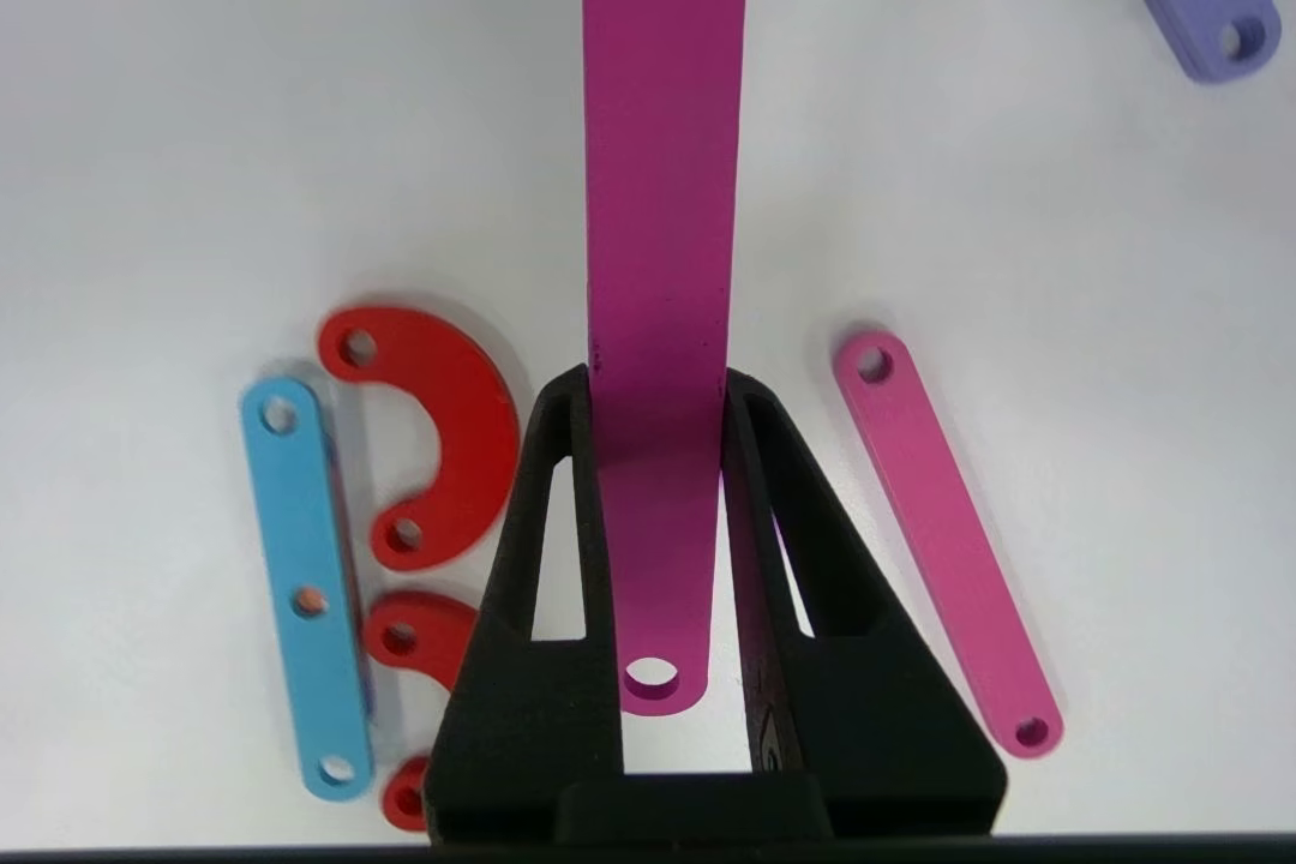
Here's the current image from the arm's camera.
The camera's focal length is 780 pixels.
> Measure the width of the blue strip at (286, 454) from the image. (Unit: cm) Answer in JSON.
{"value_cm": 2.0}
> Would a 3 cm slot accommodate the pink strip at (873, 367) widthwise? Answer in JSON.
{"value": true}
